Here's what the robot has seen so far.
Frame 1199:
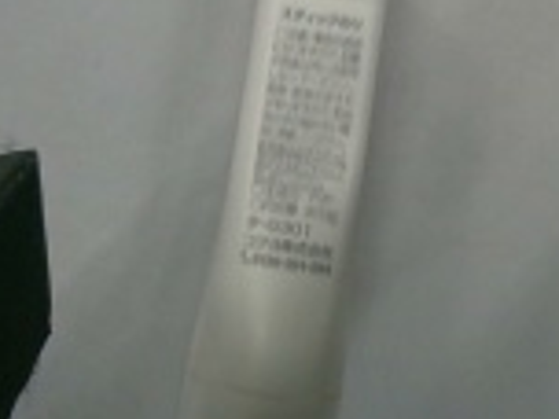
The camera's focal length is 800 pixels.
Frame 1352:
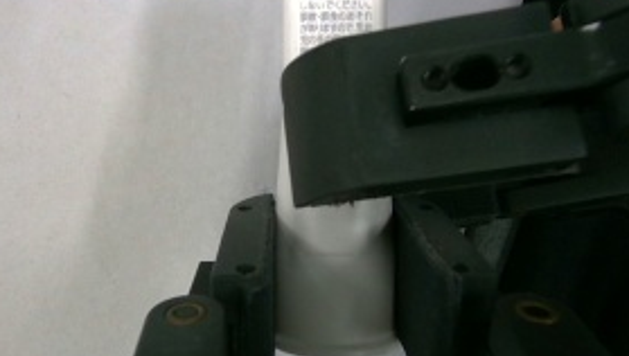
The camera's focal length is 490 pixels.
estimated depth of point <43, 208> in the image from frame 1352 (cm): 12.4
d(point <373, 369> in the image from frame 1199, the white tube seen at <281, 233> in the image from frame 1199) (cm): 3.6
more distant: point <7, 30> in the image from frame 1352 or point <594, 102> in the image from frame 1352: point <7, 30> in the image from frame 1352
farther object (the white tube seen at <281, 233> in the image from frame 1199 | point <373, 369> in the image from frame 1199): point <373, 369> in the image from frame 1199
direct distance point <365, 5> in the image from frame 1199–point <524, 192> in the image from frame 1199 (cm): 4.6
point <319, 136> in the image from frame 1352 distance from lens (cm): 6.4
